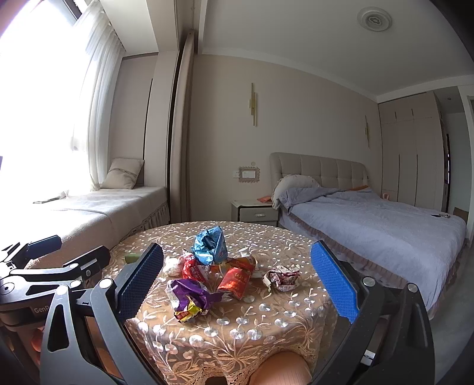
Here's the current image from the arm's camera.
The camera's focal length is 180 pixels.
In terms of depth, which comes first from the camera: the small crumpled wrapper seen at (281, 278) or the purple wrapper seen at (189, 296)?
the purple wrapper
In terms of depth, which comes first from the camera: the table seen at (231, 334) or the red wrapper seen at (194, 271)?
the table
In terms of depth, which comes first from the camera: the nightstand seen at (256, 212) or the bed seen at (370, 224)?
the bed
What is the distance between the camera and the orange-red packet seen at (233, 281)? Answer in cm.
about 34.4 cm
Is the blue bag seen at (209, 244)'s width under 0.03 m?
no
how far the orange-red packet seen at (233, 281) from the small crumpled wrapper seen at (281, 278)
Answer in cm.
about 10.4 cm
